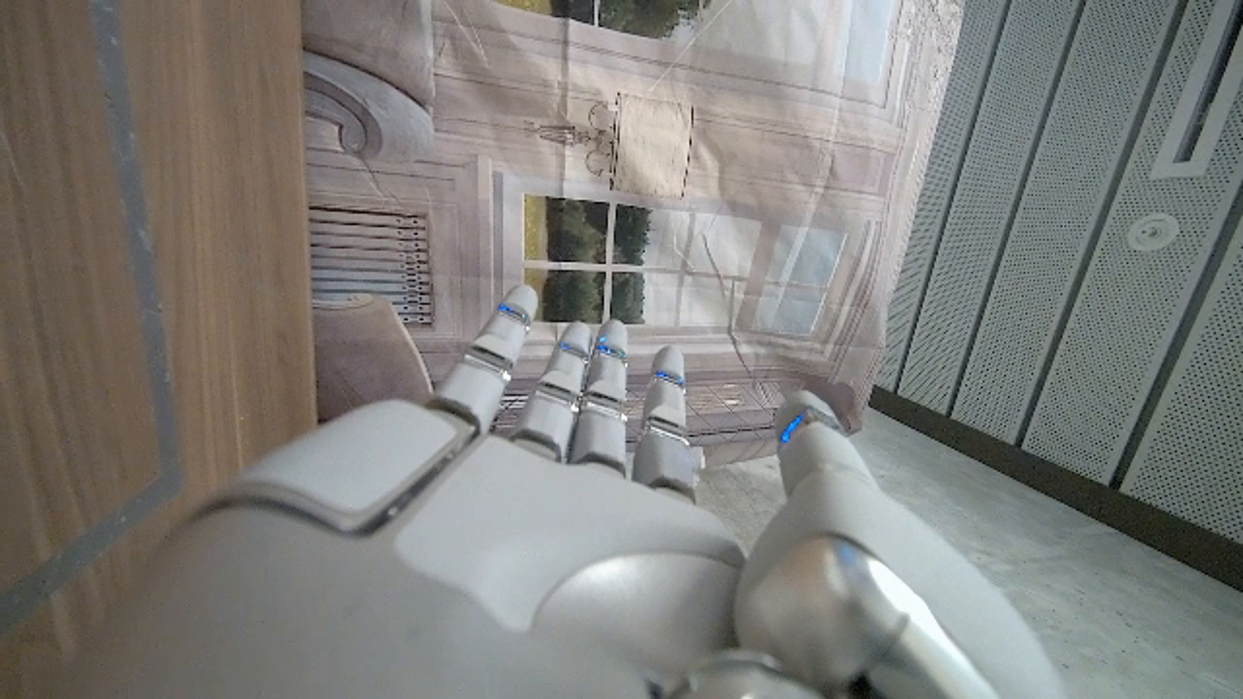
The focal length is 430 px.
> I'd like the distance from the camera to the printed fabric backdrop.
The depth is 0.637 m.
